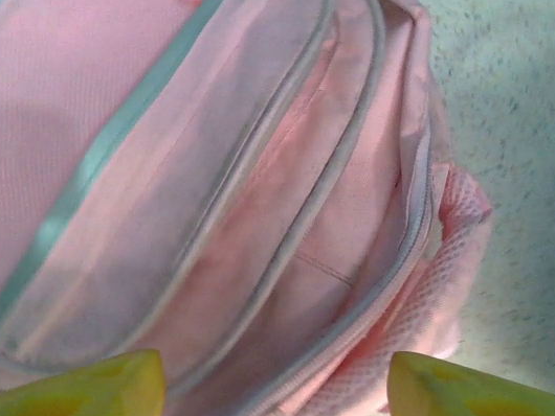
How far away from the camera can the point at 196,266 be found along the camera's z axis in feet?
0.517

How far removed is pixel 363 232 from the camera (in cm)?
16.8

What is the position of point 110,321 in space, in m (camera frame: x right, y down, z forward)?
(-0.062, 0.042, 0.148)

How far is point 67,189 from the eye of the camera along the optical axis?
161 mm

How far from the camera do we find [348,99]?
0.170 meters

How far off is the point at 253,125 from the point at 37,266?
0.100 metres

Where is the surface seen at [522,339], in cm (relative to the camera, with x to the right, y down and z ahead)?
(13.3, 7.2, 22.0)

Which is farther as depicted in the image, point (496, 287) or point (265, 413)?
point (496, 287)

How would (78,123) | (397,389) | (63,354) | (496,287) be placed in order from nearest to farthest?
(397,389) → (63,354) → (78,123) → (496,287)

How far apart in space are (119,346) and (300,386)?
70mm

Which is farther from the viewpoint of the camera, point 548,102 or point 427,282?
point 548,102

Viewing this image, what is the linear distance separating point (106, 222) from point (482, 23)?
0.887 feet

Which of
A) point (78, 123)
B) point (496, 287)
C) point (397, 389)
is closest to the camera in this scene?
point (397, 389)

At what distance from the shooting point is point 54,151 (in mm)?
166

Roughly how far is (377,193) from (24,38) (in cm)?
17.3

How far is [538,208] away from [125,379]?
0.249 metres

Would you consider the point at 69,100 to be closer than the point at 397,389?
No

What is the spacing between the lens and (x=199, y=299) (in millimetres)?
157

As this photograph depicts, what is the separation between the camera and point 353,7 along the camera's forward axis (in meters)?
0.180

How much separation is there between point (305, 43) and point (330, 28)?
0.049ft

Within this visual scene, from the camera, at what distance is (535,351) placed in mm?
218

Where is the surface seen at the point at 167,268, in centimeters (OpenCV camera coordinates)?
(-4.1, 2.2, 15.0)

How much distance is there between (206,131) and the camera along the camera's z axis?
0.163m
